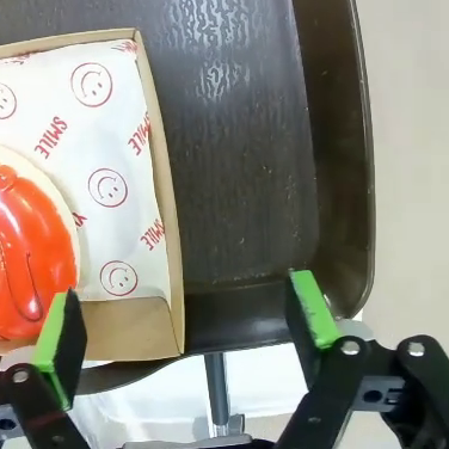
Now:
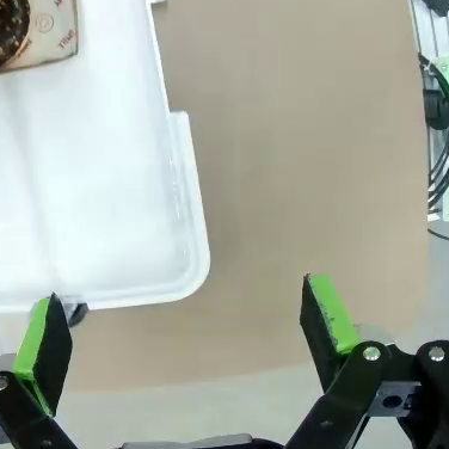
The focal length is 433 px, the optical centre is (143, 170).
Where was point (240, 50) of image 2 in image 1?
[408, 210]
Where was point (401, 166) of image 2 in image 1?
out of view
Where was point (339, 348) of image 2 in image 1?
on the gripper
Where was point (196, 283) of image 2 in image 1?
hidden
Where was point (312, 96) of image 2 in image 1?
out of view
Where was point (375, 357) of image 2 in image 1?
on the gripper
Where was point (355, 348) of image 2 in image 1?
on the gripper
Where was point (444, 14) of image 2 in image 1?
out of view
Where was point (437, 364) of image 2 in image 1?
on the gripper
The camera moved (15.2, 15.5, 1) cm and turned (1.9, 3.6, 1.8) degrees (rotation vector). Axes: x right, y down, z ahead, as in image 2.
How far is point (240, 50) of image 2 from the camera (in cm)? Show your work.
Match in image 1: (408, 210)
Lens distortion: too large to triangulate
Depth ≈ 38.0 cm
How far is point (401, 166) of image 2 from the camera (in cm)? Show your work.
Match in image 1: out of view, so can't triangulate
Depth ≈ 39.0 cm
